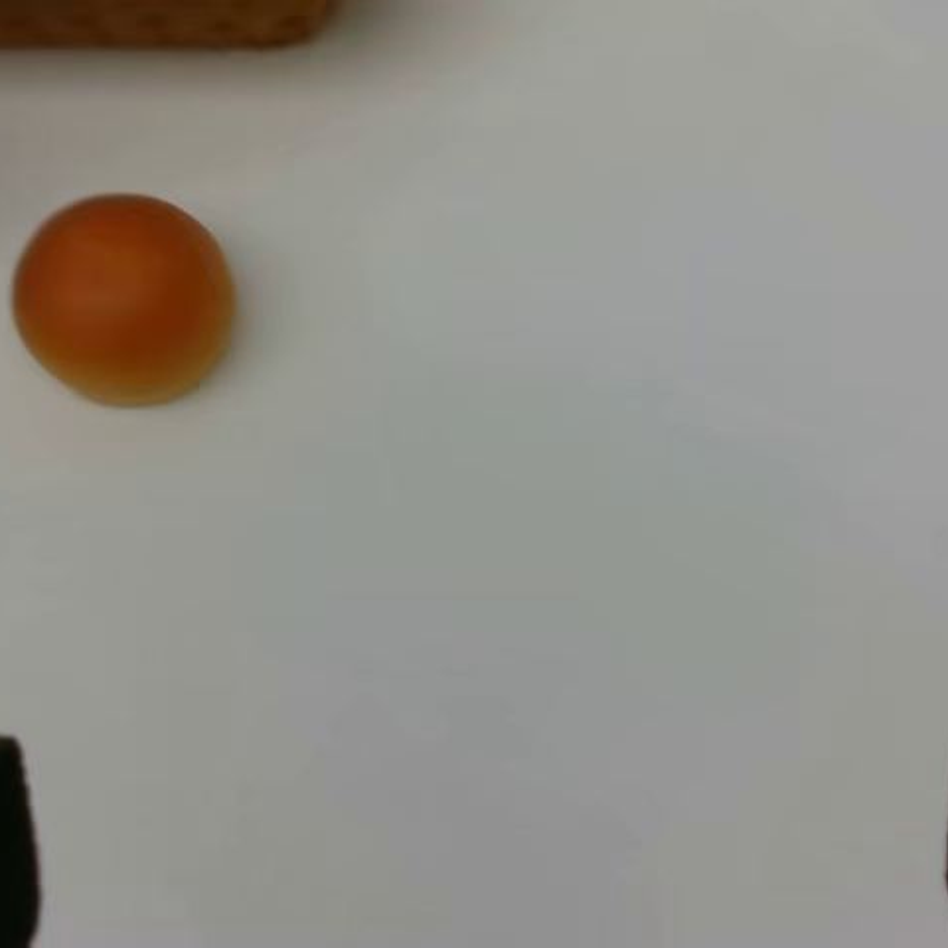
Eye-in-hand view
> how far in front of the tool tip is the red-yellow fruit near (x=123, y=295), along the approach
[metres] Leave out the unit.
0.242
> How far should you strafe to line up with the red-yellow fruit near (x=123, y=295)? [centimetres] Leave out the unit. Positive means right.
-9.9
